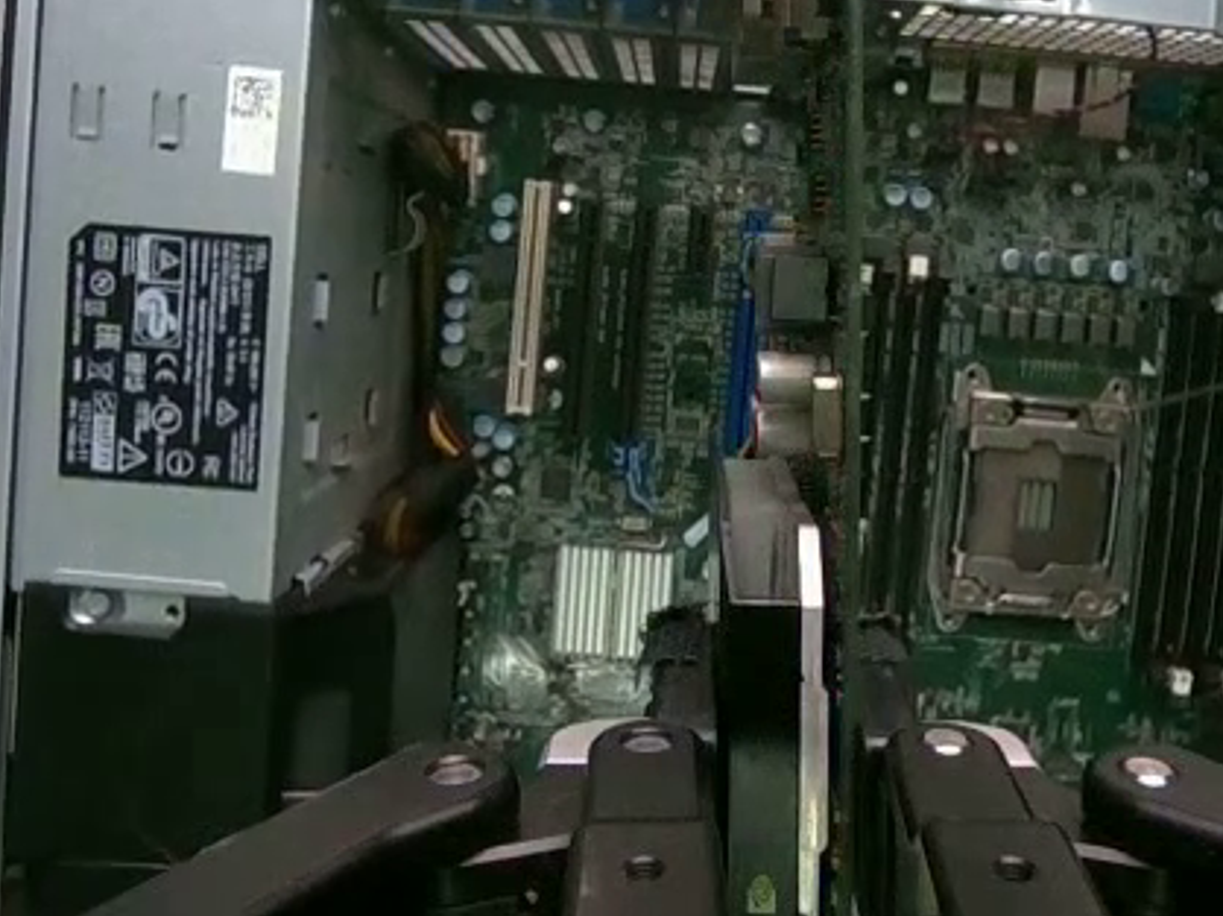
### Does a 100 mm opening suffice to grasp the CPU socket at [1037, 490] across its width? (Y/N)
Y

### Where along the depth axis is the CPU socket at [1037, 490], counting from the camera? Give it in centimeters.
43.7

